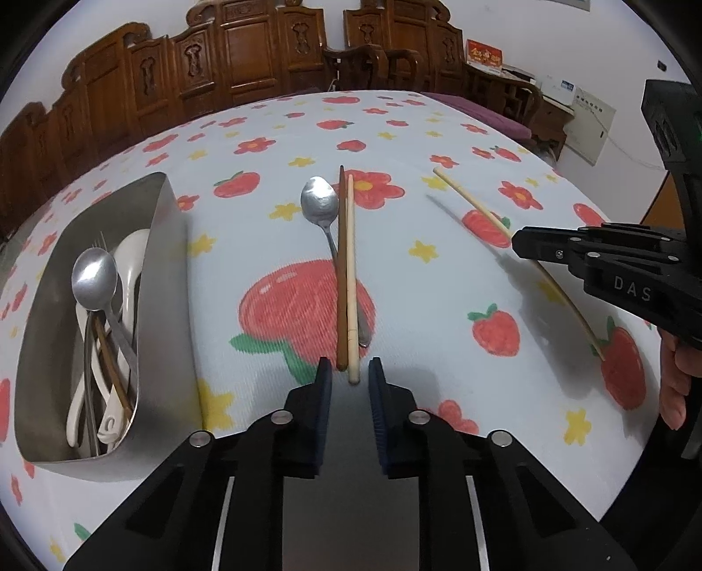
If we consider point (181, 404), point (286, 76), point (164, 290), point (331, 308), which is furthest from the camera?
point (286, 76)

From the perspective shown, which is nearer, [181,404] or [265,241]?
[181,404]

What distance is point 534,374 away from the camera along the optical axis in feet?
0.421

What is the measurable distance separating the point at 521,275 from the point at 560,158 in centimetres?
179.2

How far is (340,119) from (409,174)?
208 mm

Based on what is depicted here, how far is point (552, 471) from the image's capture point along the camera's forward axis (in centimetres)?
9.2

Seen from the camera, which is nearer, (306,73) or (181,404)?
(181,404)

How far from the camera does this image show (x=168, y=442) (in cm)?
7.9

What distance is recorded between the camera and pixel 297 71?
33.90 inches

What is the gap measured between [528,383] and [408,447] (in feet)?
0.336

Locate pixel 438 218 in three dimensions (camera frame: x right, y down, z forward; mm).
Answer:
(72, -65, 206)

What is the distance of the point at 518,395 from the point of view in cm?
12.1

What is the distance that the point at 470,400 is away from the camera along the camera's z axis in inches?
4.79

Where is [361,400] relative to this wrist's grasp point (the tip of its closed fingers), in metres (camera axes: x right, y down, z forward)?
(0.005, 0.014, -0.008)

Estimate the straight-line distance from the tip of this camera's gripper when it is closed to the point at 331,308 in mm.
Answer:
38

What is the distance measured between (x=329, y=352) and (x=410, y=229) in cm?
11.4

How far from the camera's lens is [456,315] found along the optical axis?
0.152m

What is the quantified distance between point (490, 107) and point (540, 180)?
1159 mm

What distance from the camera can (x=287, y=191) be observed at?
0.737 feet

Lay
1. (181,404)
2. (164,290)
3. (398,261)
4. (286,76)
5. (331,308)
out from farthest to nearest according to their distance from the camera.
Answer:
(286,76) → (398,261) → (331,308) → (164,290) → (181,404)

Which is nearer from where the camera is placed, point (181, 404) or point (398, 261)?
point (181, 404)

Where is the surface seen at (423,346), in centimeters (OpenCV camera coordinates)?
(3.9, 2.6, 14.0)

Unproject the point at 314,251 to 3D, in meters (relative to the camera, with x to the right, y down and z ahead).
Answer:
(-0.024, -0.032, 0.180)

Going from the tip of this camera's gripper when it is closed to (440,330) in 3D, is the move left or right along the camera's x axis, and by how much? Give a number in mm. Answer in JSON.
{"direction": "right", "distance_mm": 51}

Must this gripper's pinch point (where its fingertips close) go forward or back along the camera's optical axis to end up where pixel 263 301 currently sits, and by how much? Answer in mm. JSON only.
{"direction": "forward", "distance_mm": 24}

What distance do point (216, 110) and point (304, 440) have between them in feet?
4.216

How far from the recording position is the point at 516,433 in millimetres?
109
